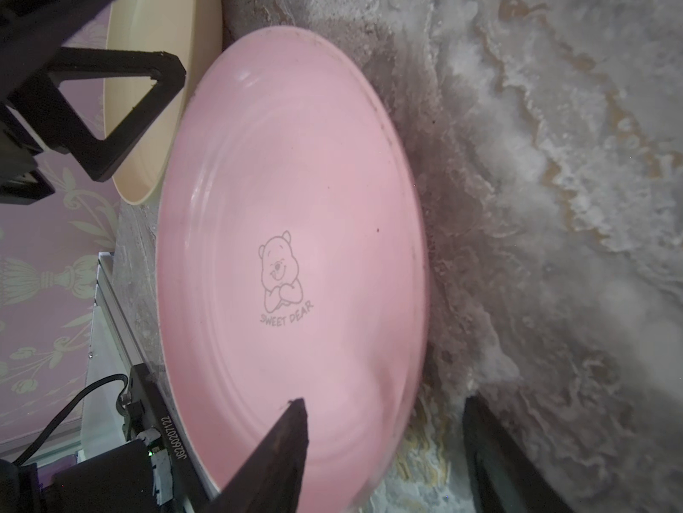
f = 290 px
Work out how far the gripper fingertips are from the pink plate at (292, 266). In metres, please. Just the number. 0.081
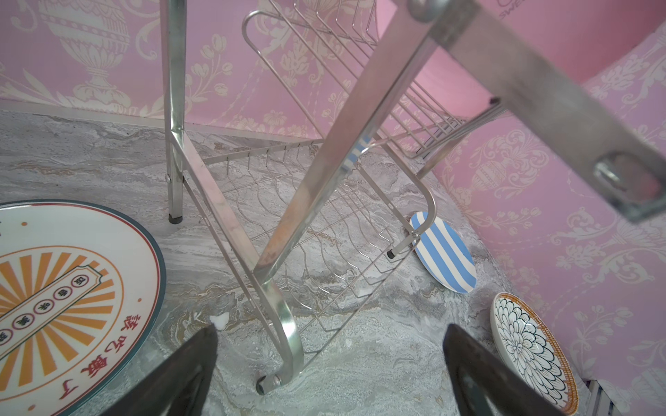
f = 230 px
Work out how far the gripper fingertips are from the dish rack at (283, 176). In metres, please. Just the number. 0.395
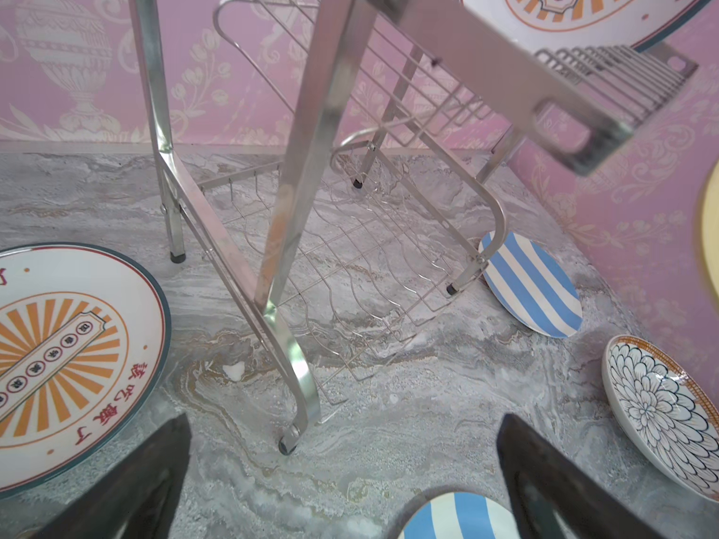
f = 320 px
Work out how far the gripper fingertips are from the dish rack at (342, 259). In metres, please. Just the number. 0.362
